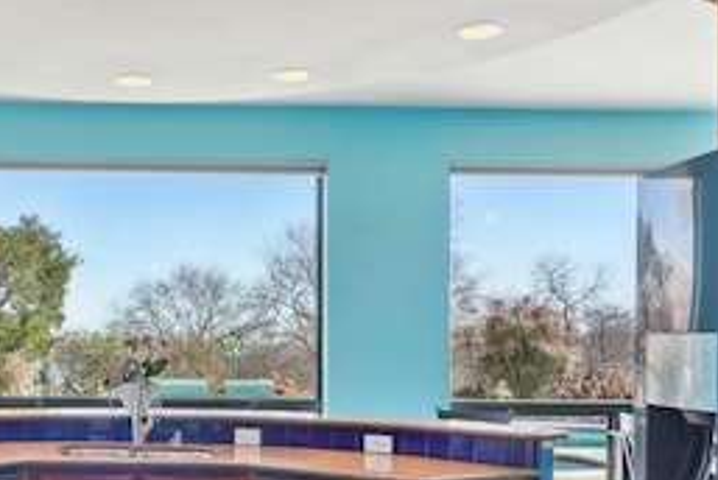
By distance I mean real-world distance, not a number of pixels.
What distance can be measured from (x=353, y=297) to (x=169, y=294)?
3.78 ft

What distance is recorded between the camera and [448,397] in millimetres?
5497

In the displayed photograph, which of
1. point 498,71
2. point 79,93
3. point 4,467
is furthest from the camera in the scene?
point 498,71

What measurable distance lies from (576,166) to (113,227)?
290cm

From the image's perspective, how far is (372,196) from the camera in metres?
5.51

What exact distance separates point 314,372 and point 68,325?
1587 mm

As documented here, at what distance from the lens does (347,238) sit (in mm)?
5443

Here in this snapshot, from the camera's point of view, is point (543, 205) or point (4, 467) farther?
point (543, 205)

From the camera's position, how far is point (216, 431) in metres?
3.86

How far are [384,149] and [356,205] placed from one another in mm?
385

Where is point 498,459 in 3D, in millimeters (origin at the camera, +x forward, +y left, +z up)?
(3493, -533, -877)

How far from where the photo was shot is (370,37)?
11.7 ft

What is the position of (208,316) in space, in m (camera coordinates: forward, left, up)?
(5.35, 0.96, -0.49)

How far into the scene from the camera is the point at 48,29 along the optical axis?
3187mm

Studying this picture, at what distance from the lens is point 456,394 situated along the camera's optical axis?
5.56 meters

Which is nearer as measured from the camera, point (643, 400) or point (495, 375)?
point (643, 400)

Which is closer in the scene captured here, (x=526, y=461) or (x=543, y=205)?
(x=526, y=461)

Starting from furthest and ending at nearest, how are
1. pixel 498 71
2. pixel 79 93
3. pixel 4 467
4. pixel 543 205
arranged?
1. pixel 543 205
2. pixel 498 71
3. pixel 79 93
4. pixel 4 467

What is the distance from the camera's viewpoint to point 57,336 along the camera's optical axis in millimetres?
5068

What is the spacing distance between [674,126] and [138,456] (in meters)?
4.07

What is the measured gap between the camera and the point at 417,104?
5589 millimetres

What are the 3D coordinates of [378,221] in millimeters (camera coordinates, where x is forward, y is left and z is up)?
(5504, -87, 93)

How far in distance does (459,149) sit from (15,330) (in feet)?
9.79
